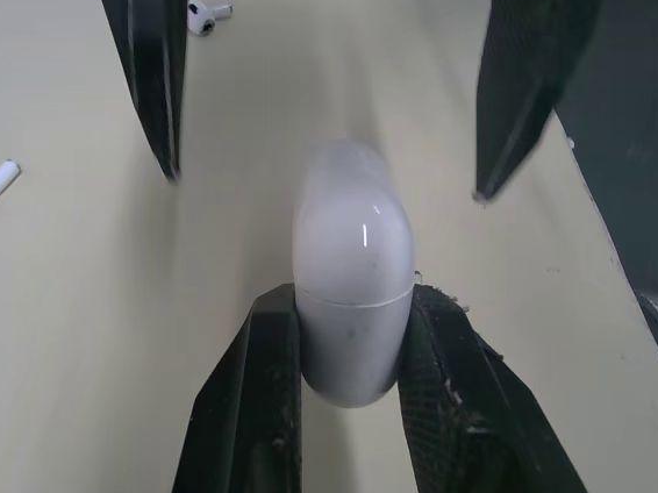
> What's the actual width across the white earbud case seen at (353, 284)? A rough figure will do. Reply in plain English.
Close to 20 millimetres.
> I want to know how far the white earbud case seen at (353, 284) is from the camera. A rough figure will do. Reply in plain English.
Its depth is about 69 millimetres.
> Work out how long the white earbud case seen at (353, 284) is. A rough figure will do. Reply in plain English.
Roughly 51 millimetres.
